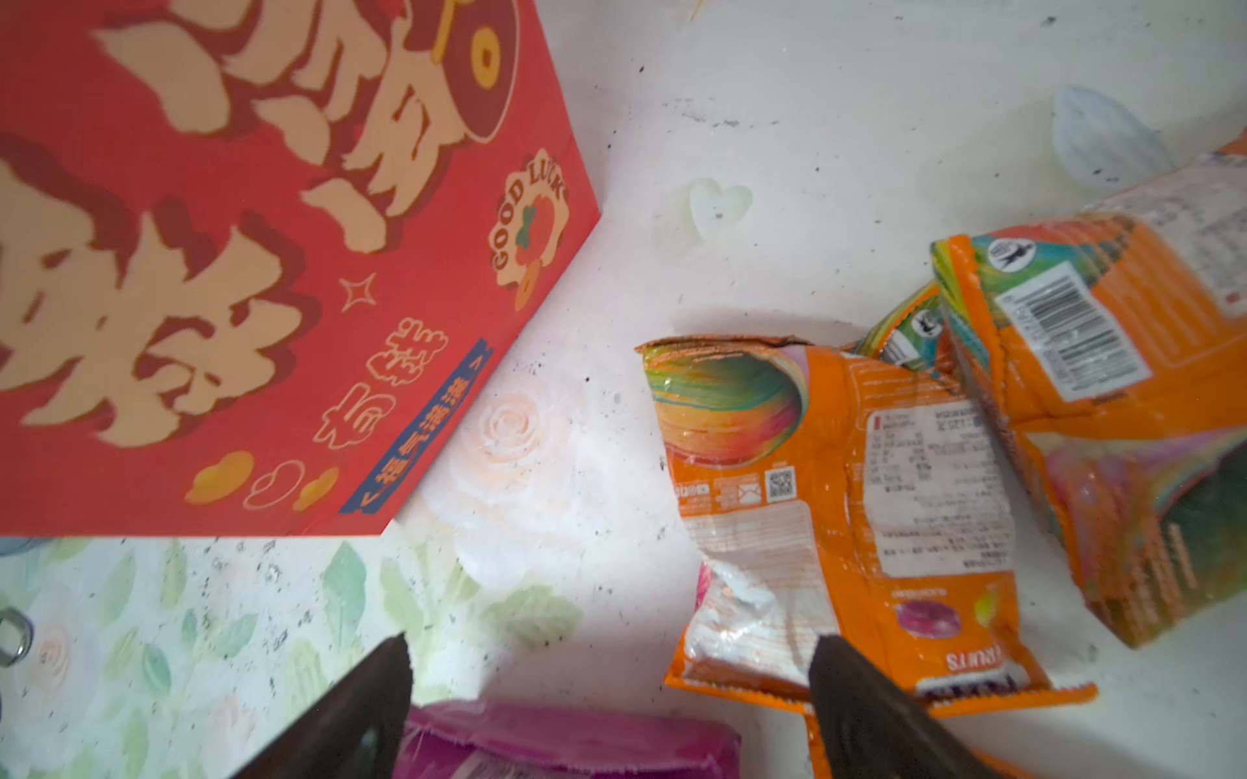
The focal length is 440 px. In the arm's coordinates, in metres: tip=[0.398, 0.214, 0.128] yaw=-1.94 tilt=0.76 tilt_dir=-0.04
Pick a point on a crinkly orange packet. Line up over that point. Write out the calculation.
Crinkly orange packet: pixel (833, 458)
Going straight down, the gripper lands at: (678, 590)
Gap right in the image: about 0.064 m
Gap up in the image: about 0.048 m
Image right, in the arm's axes = (cos(yaw), sin(yaw)) = (cos(-1.94), sin(-1.94)) = (-0.361, -0.933)
Image up, in the arm's axes = (-sin(yaw), cos(yaw)) = (0.933, -0.361)
Move = gap right * image right + gap up * image up = 0.064 * (-0.361, -0.933) + 0.048 * (0.933, -0.361) = (0.022, -0.077) m
Target = tip + move = (0.398, 0.214) + (0.022, -0.077) = (0.420, 0.137) m
Length of the move = sqrt(0.022^2 + (-0.077)^2) = 0.080 m
Already lined up (within 0.02 m)? 0.080 >= 0.02, so no
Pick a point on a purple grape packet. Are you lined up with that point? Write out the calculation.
Purple grape packet: pixel (465, 739)
Going straight down, the gripper lands at: (678, 590)
Gap right in the image: about -0.070 m
Gap up in the image: about -0.043 m
Image right, in the arm's axes = (cos(yaw), sin(yaw)) = (cos(-1.94), sin(-1.94)) = (-0.361, -0.933)
Image up, in the arm's axes = (-sin(yaw), cos(yaw)) = (0.933, -0.361)
Move = gap right * image right + gap up * image up = -0.070 * (-0.361, -0.933) + (-0.043) * (0.933, -0.361) = (-0.015, 0.081) m
Target = tip + move = (0.398, 0.214) + (-0.015, 0.081) = (0.383, 0.295) m
Length of the move = sqrt((-0.015)^2 + 0.081^2) = 0.082 m
Lined up (within 0.02 m)? 0.082 >= 0.02, so no
